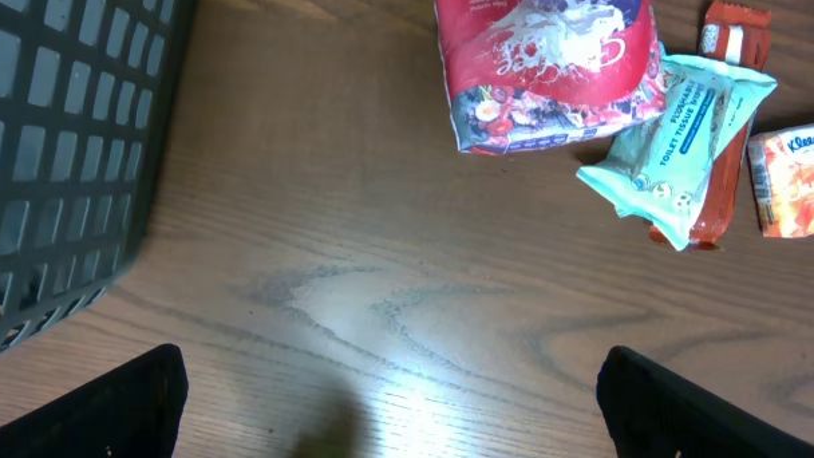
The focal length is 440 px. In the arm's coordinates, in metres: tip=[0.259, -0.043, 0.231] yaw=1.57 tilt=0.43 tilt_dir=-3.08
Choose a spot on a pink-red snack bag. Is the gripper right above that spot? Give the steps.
Pink-red snack bag: at (550, 44)
Going straight down, the gripper lands at: (397, 251)
Offset right in the image ~ 0.093 m
Offset up in the image ~ 0.133 m
Image right, in the arm's axes = (cos(yaw), sin(yaw)) = (cos(1.57), sin(1.57)) = (0.001, 1.000)
Image up, in the arm's axes = (-sin(yaw), cos(yaw)) = (-1.000, 0.001)
Move = offset right * image right + offset up * image up = 0.093 * (0.001, 1.000) + 0.133 * (-1.000, 0.001) = (-0.133, 0.093) m
New position = tip + move = (0.259, -0.043) + (-0.133, 0.093) = (0.126, 0.050) m
Distance to move = sqrt((-0.133)**2 + 0.093**2) = 0.162 m
Lined up (within 0.02 m)? 0.162 >= 0.02, so no
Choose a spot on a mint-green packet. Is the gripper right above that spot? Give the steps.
Mint-green packet: at (651, 176)
Going straight down, the gripper lands at: (397, 251)
Offset right in the image ~ 0.165 m
Offset up in the image ~ 0.056 m
Image right, in the arm's axes = (cos(yaw), sin(yaw)) = (cos(1.57), sin(1.57)) = (0.001, 1.000)
Image up, in the arm's axes = (-sin(yaw), cos(yaw)) = (-1.000, 0.001)
Move = offset right * image right + offset up * image up = 0.165 * (0.001, 1.000) + 0.056 * (-1.000, 0.001) = (-0.056, 0.165) m
New position = tip + move = (0.259, -0.043) + (-0.056, 0.165) = (0.203, 0.122) m
Distance to move = sqrt((-0.056)**2 + 0.165**2) = 0.174 m
Lined up (within 0.02 m)? 0.174 >= 0.02, so no
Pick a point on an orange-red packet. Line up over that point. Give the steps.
Orange-red packet: at (735, 34)
Going straight down, the gripper lands at: (397, 251)
Offset right in the image ~ 0.234 m
Offset up in the image ~ 0.156 m
Image right, in the arm's axes = (cos(yaw), sin(yaw)) = (cos(1.57), sin(1.57)) = (0.001, 1.000)
Image up, in the arm's axes = (-sin(yaw), cos(yaw)) = (-1.000, 0.001)
Move = offset right * image right + offset up * image up = 0.234 * (0.001, 1.000) + 0.156 * (-1.000, 0.001) = (-0.156, 0.234) m
New position = tip + move = (0.259, -0.043) + (-0.156, 0.234) = (0.103, 0.191) m
Distance to move = sqrt((-0.156)**2 + 0.234**2) = 0.281 m
Lined up to begin with (within 0.02 m)? 0.281 >= 0.02, so no
